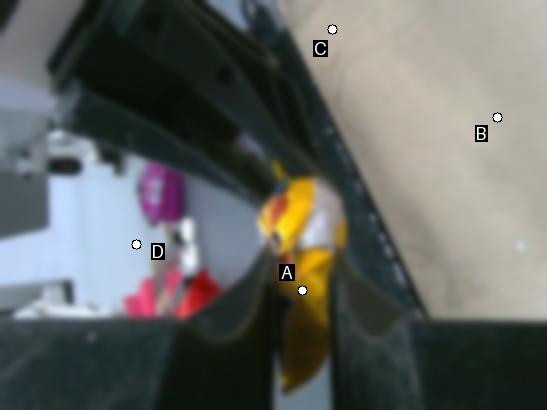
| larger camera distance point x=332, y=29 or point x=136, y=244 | Point x=136, y=244 |
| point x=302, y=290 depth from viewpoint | 116 millimeters |
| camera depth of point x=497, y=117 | 239 millimeters |
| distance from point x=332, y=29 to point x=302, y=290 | 351 millimeters |
